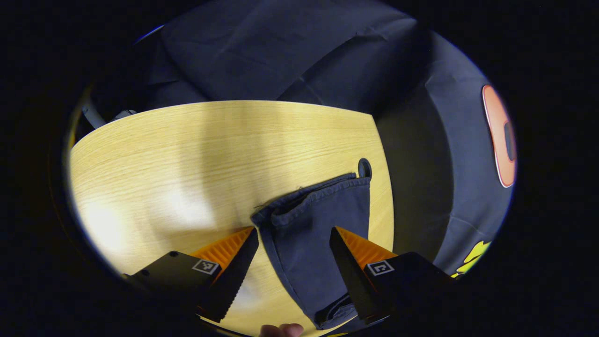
**please estimate depth for the point at (279,271)**
144mm

**Distance of the point at (241,259) from the lens?**
90mm

**At what distance from the camera does the point at (279,244) appear?**
148mm

**If I'm looking through this camera, how far away is the point at (217,246)?**
92mm

**If I'm looking through this camera, how far away is the point at (257,239)?**
138mm

